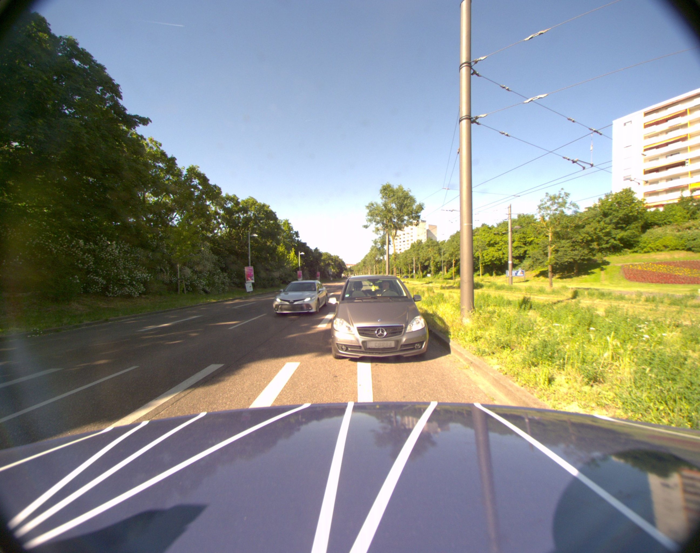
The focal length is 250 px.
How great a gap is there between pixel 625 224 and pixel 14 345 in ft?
186

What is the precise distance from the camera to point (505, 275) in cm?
4811

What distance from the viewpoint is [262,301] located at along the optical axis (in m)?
18.2

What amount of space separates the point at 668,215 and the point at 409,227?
45.9 metres

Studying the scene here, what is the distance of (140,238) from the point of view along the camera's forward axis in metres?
19.1

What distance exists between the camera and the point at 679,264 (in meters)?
29.2

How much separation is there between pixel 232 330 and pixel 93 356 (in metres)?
3.21

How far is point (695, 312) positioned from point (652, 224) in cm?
4148

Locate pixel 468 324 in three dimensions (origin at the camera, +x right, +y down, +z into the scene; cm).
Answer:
(283, 109, 596)

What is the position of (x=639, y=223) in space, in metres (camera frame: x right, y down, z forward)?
(40.37, -7.83, 34.48)

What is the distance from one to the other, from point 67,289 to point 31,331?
4.56 meters

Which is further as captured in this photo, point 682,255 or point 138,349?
point 682,255

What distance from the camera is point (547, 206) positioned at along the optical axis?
2026cm

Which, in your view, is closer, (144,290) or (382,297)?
(382,297)

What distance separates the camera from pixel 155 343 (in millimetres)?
6810

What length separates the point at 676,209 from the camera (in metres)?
35.8

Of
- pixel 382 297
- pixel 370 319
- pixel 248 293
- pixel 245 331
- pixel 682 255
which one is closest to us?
pixel 370 319

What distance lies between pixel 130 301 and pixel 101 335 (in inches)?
331

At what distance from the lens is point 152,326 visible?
954 cm

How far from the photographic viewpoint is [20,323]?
924 cm

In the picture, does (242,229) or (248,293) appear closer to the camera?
(248,293)

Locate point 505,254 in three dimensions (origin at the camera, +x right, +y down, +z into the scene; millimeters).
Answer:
(28920, -4592, 46186)

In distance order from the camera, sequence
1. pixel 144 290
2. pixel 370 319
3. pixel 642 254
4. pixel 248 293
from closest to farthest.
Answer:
pixel 370 319 < pixel 144 290 < pixel 248 293 < pixel 642 254
